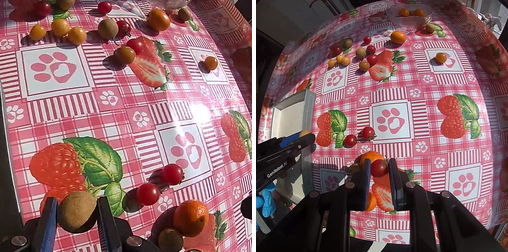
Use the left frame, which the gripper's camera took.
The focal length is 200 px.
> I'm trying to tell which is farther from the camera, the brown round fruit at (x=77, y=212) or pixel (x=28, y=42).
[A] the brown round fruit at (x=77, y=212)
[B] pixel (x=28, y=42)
B
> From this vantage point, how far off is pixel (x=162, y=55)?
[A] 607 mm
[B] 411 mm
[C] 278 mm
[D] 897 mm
C
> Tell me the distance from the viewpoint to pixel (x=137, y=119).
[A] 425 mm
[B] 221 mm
B
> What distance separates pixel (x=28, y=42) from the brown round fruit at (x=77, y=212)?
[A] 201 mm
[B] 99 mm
A
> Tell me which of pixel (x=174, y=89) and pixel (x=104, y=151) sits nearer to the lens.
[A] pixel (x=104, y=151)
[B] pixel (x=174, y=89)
A
